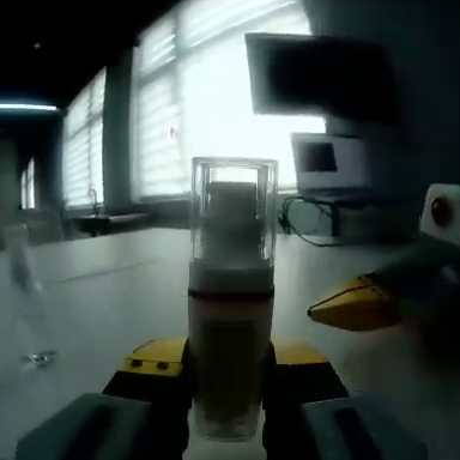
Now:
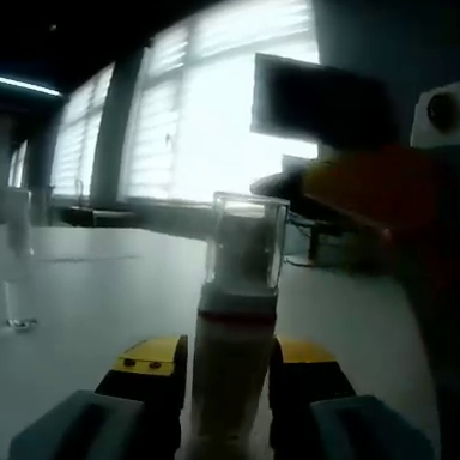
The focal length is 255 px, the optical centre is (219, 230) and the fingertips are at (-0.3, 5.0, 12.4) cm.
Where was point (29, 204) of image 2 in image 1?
[28, 235]
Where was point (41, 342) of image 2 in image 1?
[61, 373]
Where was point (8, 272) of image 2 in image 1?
[20, 309]
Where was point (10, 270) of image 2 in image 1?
[20, 307]
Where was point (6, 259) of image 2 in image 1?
[15, 296]
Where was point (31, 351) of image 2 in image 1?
[52, 384]
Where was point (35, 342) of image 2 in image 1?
[55, 374]
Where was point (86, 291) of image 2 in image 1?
[106, 310]
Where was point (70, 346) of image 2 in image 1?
[91, 377]
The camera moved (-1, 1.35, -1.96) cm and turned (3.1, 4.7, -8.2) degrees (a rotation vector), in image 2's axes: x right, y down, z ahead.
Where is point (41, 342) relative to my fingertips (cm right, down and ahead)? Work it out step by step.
In image 1: (61, 373)
Lens distortion: too large to triangulate
Estimated depth: about 15.6 cm
Right of the camera: about -14.6 cm
Down from the camera: about 9.2 cm
Offset = (right, down, depth) - fingertips = (-14.6, 9.2, 15.6) - (-0.3, 5.0, 12.4) = (-14.3, 4.2, 3.2) cm
Is that point where the fingertips would close? no
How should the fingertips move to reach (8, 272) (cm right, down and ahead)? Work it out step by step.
In image 1: (20, 309)
Lens distortion: too large to triangulate
Estimated depth: about 16.5 cm
Right of the camera: about -18.5 cm
Down from the camera: about 3.7 cm
Offset = (right, down, depth) - fingertips = (-18.5, 3.7, 16.5) - (-0.3, 5.0, 12.4) = (-18.2, -1.3, 4.1) cm
Is that point where the fingertips would close? no
